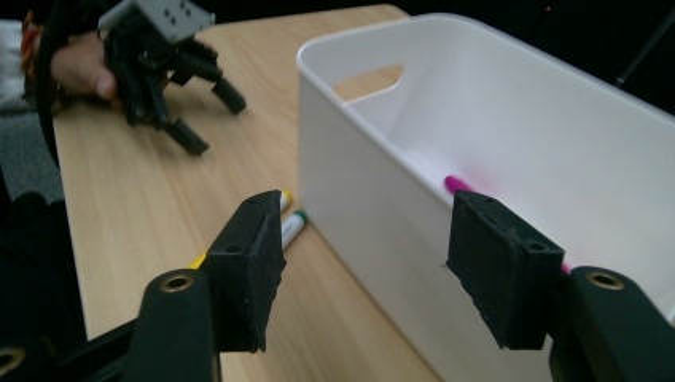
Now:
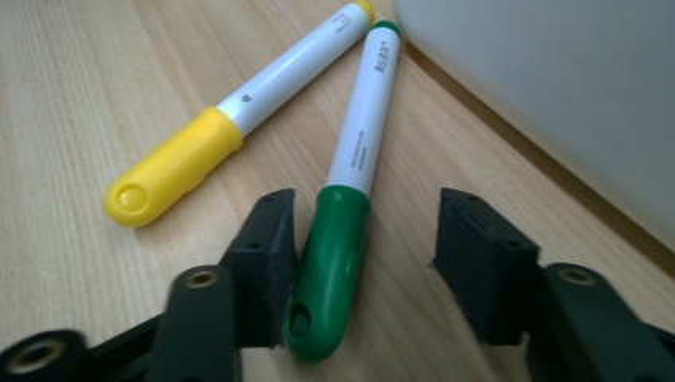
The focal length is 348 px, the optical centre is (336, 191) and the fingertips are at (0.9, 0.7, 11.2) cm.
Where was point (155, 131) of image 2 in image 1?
[178, 256]
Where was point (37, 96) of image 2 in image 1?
[118, 233]
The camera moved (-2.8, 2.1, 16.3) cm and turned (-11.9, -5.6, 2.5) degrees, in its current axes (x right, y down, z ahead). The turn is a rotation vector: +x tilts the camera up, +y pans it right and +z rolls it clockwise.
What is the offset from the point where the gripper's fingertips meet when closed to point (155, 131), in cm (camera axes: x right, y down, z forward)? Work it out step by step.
Same point in image 1: (178, 256)
Lens distortion: small
Corrected for the turn = (178, 256) rotated by (11.9, 5.6, -2.5) degrees = (221, 188)
Shift in x = 221 - 155 = 66 px
Pixels from centre = 221 - 336 = -115 px
Depth = (focal length * move right - pixels from centre * move ahead) / shift = (348 * (-2.8) - (-115) * 16.3) / 66 = (-974.4 - (-1874.5)) / 66 = 900.1 / 66 = 13.6 cm
Right of the camera = (x - centre x) * depth / focal length = (155 - 336) * 13.6 / 348 = -7.1 cm
Down from the camera = (y - centre y) * depth / focal length = (131 - 191) * 13.6 / 348 = -2.3 cm
Offset = (right, down, depth) - fingertips = (-7.1, -2.3, 13.6) - (0.9, 0.7, 11.2) = (-8.0, -3.0, 2.4) cm
Would closing now pinch that exact spot? no
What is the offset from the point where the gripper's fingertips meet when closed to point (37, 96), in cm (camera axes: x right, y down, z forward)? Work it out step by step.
Same point in image 1: (118, 233)
Lens distortion: small
Corrected for the turn = (118, 233) rotated by (11.9, 5.6, -2.5) degrees = (164, 168)
Shift in x = 164 - 37 = 127 px
Pixels from centre = 164 - 336 = -172 px
Depth = (focal length * move right - pixels from centre * move ahead) / shift = (348 * (-2.8) - (-172) * 16.3) / 127 = (-974.4 - (-2803.6)) / 127 = 1829.2 / 127 = 14.4 cm
Right of the camera = (x - centre x) * depth / focal length = (37 - 336) * 14.4 / 348 = -12.4 cm
Down from the camera = (y - centre y) * depth / focal length = (96 - 191) * 14.4 / 348 = -3.9 cm
Offset = (right, down, depth) - fingertips = (-12.4, -3.9, 14.4) - (0.9, 0.7, 11.2) = (-13.3, -4.6, 3.2) cm
Would closing now pinch that exact spot? no
